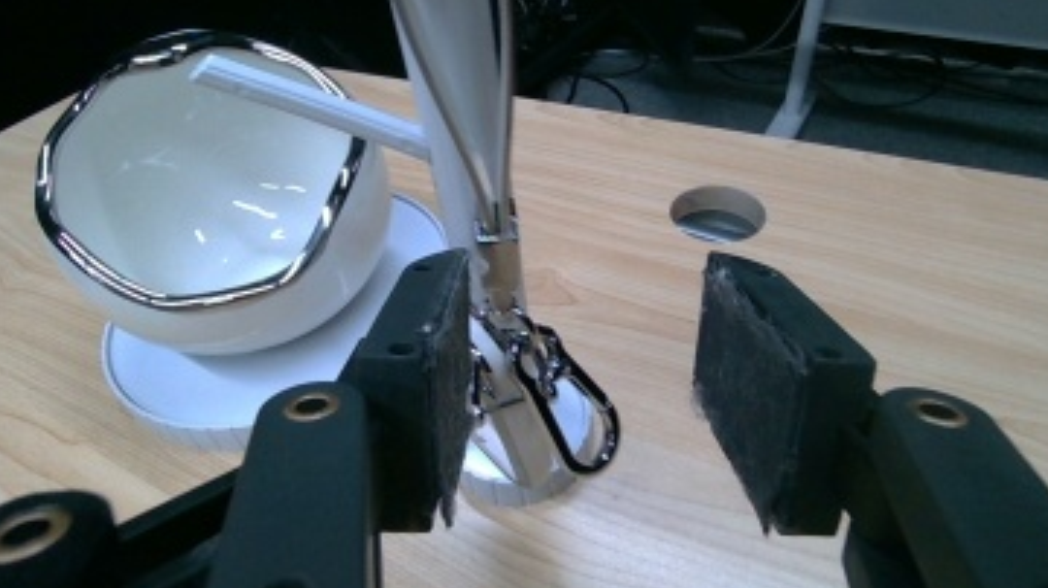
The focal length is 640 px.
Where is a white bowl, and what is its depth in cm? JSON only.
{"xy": [211, 202], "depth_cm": 29.8}
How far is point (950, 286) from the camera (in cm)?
28.7
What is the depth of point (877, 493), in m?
0.070
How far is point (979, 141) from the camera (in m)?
1.474
